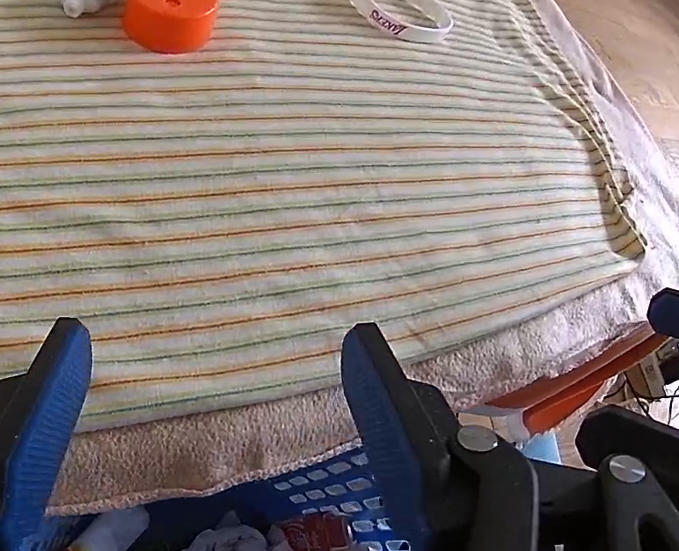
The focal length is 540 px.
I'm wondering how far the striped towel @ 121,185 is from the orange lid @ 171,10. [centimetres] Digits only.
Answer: 9
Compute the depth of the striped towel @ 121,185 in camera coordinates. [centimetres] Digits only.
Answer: 20
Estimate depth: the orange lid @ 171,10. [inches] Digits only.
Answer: 9
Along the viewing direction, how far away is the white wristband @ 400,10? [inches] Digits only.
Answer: 13
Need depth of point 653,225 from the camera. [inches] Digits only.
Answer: 15
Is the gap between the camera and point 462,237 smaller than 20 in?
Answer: Yes
